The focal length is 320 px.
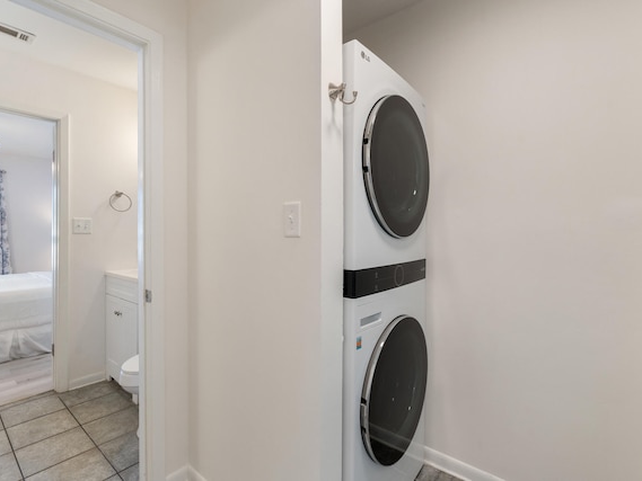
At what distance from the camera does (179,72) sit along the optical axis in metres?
1.52

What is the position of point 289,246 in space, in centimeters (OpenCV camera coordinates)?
(-11, 2, 110)

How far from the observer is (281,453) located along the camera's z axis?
3.70ft

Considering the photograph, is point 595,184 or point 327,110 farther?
point 595,184

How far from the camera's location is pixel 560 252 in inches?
52.6

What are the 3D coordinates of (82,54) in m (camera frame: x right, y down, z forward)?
(-1.63, -1.27, 2.20)

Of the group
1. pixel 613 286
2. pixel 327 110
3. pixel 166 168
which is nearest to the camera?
pixel 327 110

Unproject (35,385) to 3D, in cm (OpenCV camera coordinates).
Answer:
(-218, 111, 245)

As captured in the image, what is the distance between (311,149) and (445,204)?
2.87 feet

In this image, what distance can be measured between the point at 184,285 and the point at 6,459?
1372 mm

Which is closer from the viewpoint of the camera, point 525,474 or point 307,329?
point 307,329

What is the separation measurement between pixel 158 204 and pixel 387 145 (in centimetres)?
102

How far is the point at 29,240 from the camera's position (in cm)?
510

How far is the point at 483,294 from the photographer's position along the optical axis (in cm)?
151

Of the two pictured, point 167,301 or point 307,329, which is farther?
point 167,301

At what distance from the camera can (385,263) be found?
123 centimetres

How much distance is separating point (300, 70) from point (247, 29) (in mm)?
372

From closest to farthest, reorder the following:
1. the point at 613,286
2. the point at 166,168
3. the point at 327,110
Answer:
the point at 327,110, the point at 613,286, the point at 166,168

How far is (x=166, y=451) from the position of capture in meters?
1.47

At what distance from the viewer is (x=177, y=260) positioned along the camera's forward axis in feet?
5.00

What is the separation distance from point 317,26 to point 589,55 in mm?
1082

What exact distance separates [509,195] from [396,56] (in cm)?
95

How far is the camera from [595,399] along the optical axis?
127 centimetres
